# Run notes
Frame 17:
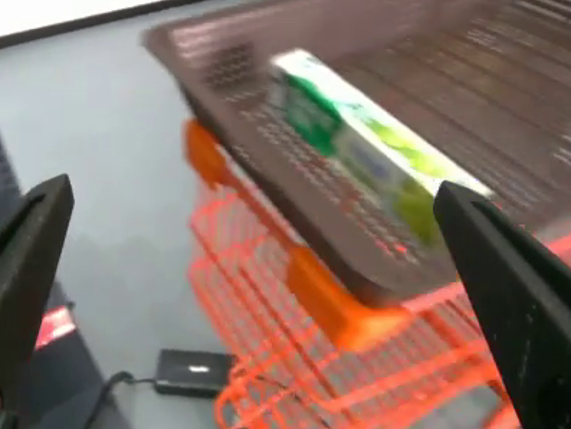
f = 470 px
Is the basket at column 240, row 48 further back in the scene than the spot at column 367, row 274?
yes
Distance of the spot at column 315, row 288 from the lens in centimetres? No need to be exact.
34
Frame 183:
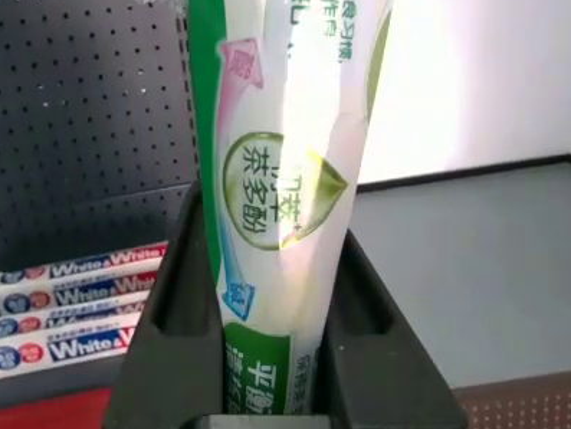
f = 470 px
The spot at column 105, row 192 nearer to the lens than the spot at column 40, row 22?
no
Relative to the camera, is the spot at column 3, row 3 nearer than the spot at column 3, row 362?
no
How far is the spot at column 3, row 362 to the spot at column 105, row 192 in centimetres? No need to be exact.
26
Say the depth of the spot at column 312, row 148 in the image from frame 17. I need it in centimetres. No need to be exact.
42
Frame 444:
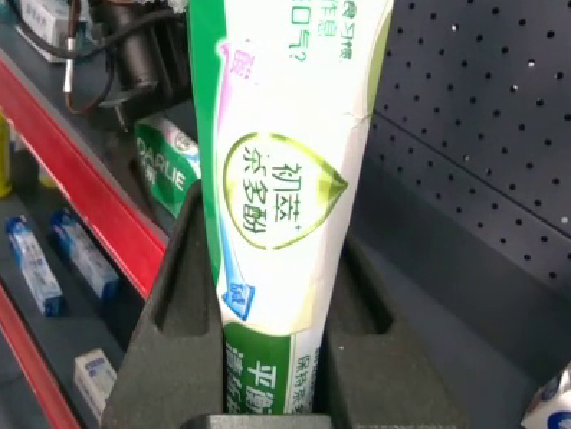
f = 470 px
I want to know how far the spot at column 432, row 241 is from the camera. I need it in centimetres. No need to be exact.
48
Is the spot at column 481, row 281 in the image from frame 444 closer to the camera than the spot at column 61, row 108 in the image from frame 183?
yes
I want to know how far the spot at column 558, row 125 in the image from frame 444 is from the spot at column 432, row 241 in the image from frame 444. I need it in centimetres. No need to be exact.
14
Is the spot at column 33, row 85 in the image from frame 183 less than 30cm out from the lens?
no
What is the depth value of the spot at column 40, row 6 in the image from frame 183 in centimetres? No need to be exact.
50
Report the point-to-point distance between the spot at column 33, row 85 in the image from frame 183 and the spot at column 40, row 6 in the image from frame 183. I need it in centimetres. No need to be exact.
9
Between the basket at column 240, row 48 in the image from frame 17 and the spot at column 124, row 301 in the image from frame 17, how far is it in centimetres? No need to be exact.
79
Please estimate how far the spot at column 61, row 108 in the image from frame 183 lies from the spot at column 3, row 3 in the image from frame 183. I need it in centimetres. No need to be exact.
13
